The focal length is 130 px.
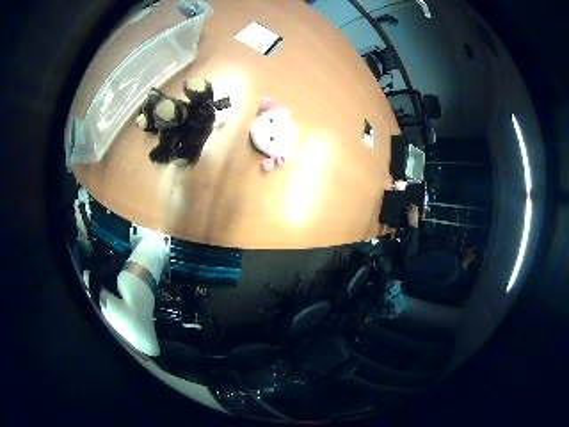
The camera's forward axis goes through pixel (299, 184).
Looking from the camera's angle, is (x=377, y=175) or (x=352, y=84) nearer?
(x=352, y=84)

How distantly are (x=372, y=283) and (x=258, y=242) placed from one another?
7.324 feet

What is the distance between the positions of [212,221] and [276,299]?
173.8 cm

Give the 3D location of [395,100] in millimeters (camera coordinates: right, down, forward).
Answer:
(2173, -1851, 2290)

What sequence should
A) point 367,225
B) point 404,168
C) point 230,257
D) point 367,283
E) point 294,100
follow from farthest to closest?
point 367,283
point 404,168
point 367,225
point 294,100
point 230,257

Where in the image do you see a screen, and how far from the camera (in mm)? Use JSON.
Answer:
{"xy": [409, 169], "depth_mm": 1177}

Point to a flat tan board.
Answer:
(262, 36)

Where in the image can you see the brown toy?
(178, 121)

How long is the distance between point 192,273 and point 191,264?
35 mm

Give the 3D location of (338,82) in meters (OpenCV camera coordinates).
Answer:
(0.201, -0.513, 0.573)

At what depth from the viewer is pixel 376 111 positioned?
2.804 ft

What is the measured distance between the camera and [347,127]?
625mm

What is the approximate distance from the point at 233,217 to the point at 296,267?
1500 millimetres

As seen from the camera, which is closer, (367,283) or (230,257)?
(230,257)

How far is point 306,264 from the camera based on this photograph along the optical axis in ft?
5.205

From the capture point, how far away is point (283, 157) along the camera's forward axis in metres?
0.367

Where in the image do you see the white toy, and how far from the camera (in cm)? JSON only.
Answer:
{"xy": [271, 130], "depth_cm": 30.5}

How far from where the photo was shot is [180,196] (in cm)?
25.5

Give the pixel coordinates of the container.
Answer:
[134,80]

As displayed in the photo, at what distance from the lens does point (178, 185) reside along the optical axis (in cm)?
25.1

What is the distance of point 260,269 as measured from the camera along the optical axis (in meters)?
1.206

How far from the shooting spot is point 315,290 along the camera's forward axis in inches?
69.12
